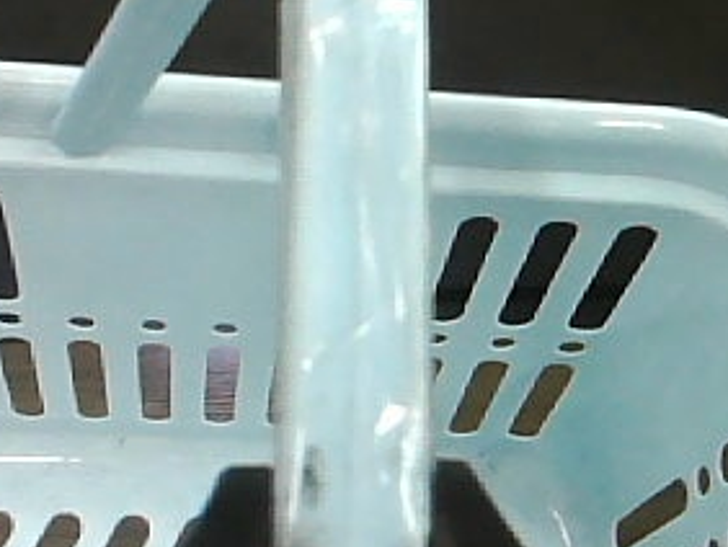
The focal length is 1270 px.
pixel (233, 390) depth (from camera): 333 mm
pixel (695, 285) depth (from camera): 265 mm
pixel (564, 218) depth (from camera): 254 mm
pixel (182, 267) depth (from camera): 276 mm
pixel (200, 153) depth (from camera): 248 mm
pixel (241, 434) depth (from camera): 354 mm
